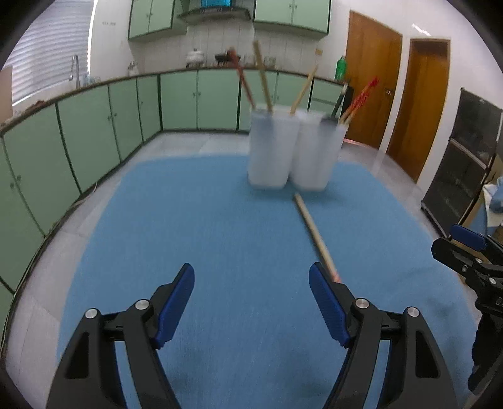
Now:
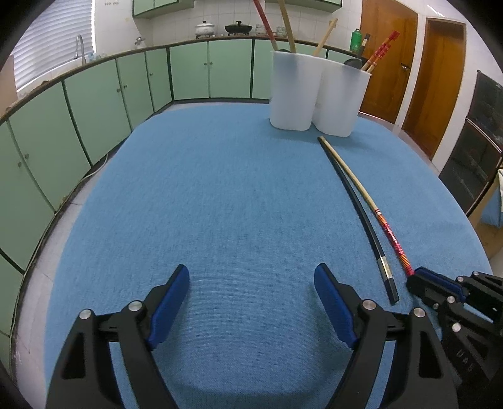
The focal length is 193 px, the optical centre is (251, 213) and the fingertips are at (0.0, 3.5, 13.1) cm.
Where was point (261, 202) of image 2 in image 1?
[234, 270]
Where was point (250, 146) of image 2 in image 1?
[226, 207]
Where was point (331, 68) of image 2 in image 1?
[307, 127]
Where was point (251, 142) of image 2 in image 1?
[228, 203]
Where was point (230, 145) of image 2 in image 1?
[209, 207]
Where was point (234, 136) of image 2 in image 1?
[213, 197]
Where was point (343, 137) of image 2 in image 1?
[319, 191]
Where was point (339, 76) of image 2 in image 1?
[315, 134]
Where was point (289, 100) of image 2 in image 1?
[265, 160]
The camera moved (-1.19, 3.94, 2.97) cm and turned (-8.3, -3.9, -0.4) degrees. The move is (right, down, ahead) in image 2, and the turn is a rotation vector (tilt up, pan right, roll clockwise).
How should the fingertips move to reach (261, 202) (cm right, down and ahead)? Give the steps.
Same point in image 1: (234, 270)
Lens distortion: small
With the camera's turn undone = (234, 270) rotated by (8.3, 3.9, 0.4) degrees = (247, 240)
Disparity in y = 240 - 202 = 38 px
Pixels from centre = 240 - 213 = 27 px
Depth = (focal length · move down - pixels from centre · move ahead) / disparity = (193 · 3.94 - 27 · 2.97) / 38 = (760.42 - 80.19) / 38 = 680.23 / 38 = 17.9 cm
Right of the camera = (x - centre x) · depth / focal length = (261 - 251) · 17.9 / 193 = 0.9 cm
Down from the camera = (y - centre y) · depth / focal length = (202 - 213) · 17.9 / 193 = -1.0 cm
From the fingertips = (right, down, depth) - fingertips = (0.9, -1.0, 17.9) - (0.0, 3.5, 13.1) = (0.9, -4.5, 4.8) cm
If I closed now, would that point be between the fingertips? no
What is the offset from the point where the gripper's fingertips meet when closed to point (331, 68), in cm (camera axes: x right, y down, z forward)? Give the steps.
Same point in image 1: (307, 127)
Lens distortion: too large to triangulate
Depth by eye ≈ 18.9 cm
Right of the camera ≈ 10.8 cm
Down from the camera ≈ -19.6 cm
From the fingertips = (right, down, depth) - fingertips = (10.8, -19.6, 18.9) - (0.0, 3.5, 13.1) = (10.8, -23.1, 5.8) cm
If I closed now, would that point be between the fingertips? no
